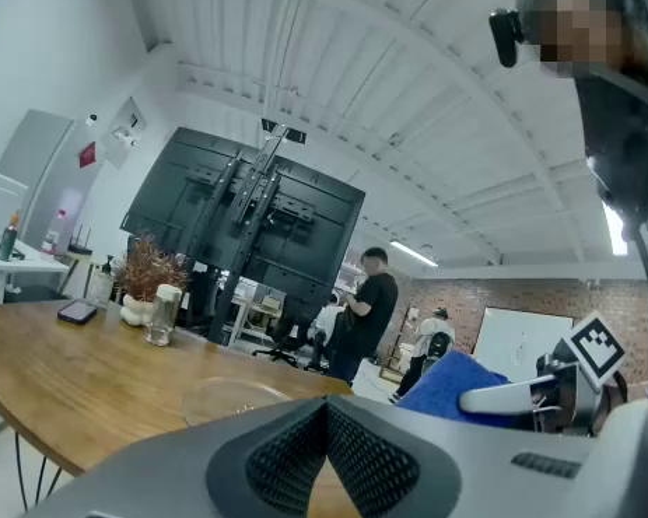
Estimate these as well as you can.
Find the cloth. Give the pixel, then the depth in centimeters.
column 454, row 381, 19 cm
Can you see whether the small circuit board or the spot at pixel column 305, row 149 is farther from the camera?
The camera can't see the small circuit board from here.
